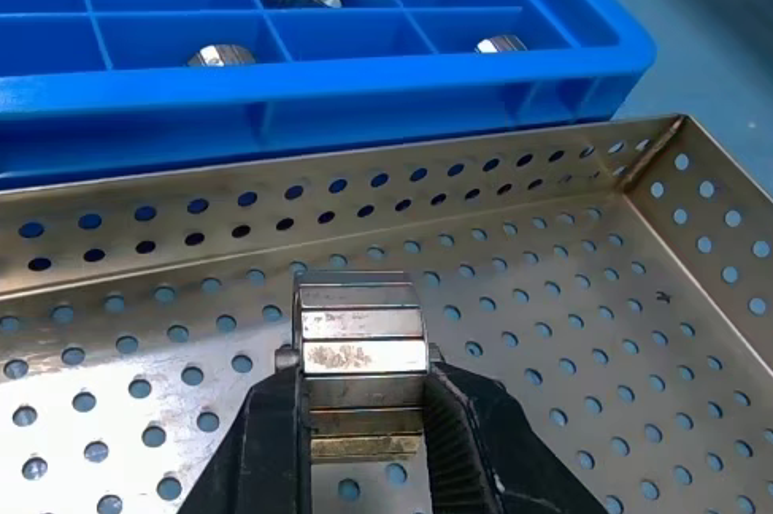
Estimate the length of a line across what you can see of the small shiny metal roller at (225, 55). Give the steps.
Physical size ≈ 1.8 cm
Endpoints: (194, 55), (251, 55)
Size in pixels = 251 - 194 = 57 px
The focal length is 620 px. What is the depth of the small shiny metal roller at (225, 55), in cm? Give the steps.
Depth = focal length × physical size / size in pixels = 620 × 1.8 / 57 = 19.6 cm
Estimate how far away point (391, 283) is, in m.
0.11
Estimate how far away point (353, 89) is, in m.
0.16
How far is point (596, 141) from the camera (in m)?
0.22
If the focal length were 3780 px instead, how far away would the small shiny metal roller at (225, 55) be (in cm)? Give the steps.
Depth = focal length × physical size / size in pixels = 3780 × 1.8 / 57 = 119.4 cm
